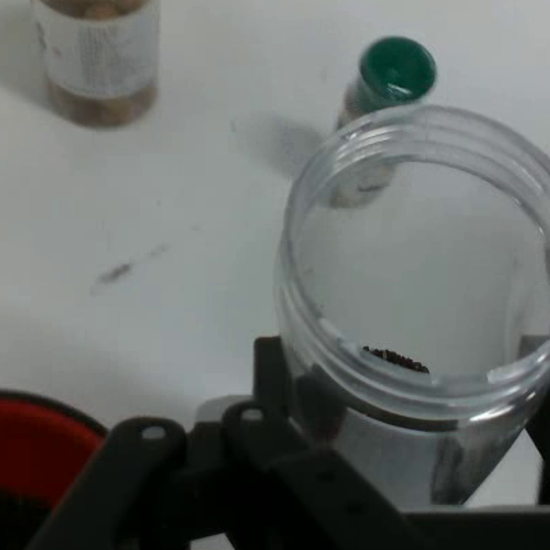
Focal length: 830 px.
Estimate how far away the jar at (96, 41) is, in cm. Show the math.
Actual span ≈ 5.9 cm
Edges: (40, 41), (158, 41)
Apparent span = 158 - 40 = 118 px
Distance = focal length * actual span / apparent span = 830 * 5.9 / 118 = 41.5 cm
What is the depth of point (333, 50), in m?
0.518
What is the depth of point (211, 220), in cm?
45.8
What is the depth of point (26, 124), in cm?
46.5
